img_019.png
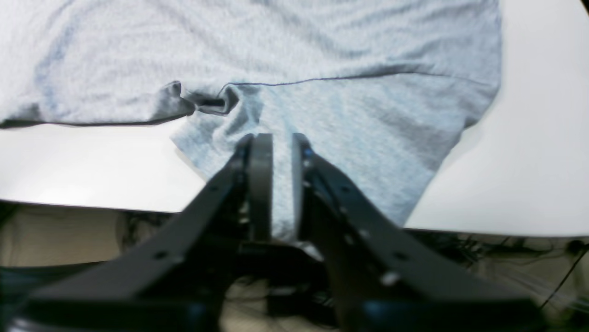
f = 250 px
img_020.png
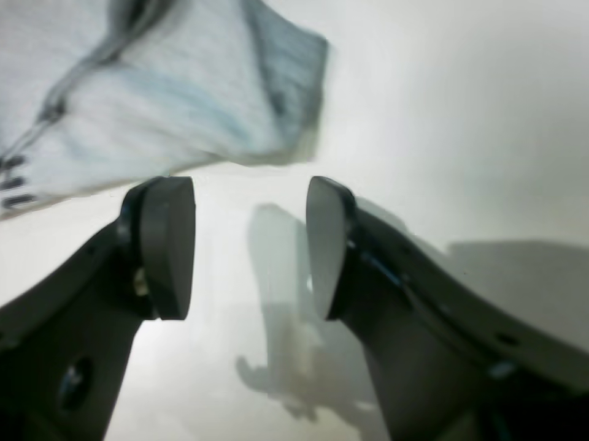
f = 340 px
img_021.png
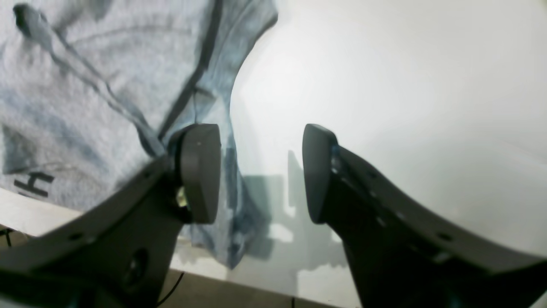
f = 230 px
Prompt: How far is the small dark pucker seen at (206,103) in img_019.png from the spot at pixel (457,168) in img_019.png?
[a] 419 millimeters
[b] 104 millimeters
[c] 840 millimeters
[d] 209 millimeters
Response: d

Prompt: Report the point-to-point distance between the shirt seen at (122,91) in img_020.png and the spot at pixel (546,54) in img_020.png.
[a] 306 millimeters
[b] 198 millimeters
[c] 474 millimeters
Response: b

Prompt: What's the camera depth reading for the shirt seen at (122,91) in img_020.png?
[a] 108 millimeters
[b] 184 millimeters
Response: b

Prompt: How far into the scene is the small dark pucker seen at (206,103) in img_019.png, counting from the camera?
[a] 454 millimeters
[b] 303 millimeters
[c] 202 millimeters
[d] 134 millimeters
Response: c

